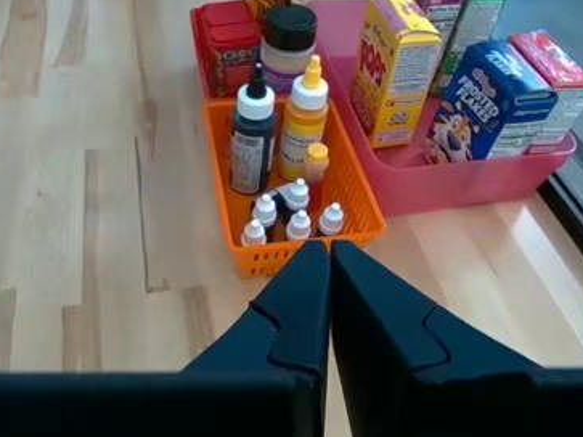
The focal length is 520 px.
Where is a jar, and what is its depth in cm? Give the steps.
Pixel: (289, 21)
Endpoints: (283, 93), (291, 5)
Size in the image = √((291 − 283)² + (93 − 5)²) = 88 px
Real size ≈ 7.4 cm
Distance = focal length × real size ÷ size in the image = 520 × 7.4 ÷ 88 = 43.7 cm
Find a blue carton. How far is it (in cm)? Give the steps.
Pixel: (497, 103)
Endpoints: (467, 159), (520, 56)
Size in the image = √((520 − 467)² + (159 − 56)²) = 116 px
Real size ≈ 8.9 cm
Distance = focal length × real size ÷ size in the image = 520 × 8.9 ÷ 116 = 39.9 cm
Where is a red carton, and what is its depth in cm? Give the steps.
Pixel: (561, 71)
Endpoints: (548, 34), (565, 137)
Size in the image = √((565 − 548)² + (137 − 34)²) = 104 px
Real size ≈ 8.8 cm
Distance = focal length × real size ÷ size in the image = 520 × 8.8 ÷ 104 = 44.0 cm
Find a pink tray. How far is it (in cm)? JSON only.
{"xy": [415, 187], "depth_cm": 42.1}
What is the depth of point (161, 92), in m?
0.528
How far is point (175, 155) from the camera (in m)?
0.472
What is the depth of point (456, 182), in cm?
42.9
